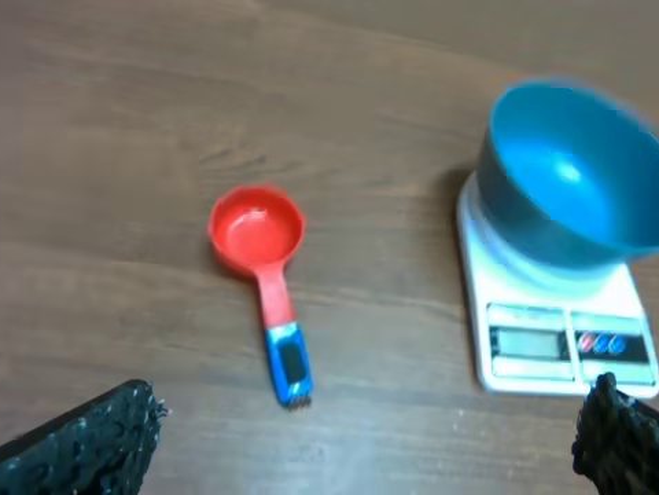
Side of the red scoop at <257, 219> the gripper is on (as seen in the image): right
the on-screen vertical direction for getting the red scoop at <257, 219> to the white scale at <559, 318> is down
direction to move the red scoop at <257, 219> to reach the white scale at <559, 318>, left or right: right
